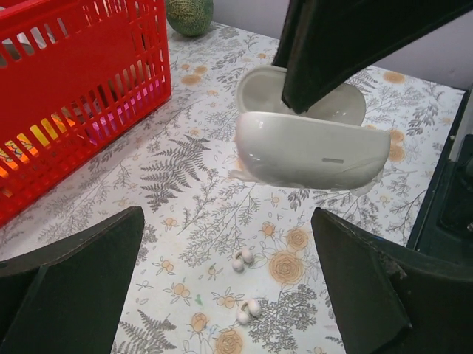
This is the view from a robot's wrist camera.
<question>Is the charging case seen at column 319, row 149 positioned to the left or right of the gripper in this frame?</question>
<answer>right</answer>
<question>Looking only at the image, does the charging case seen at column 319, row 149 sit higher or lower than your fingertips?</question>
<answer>higher</answer>
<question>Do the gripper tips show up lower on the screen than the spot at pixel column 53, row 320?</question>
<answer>no</answer>
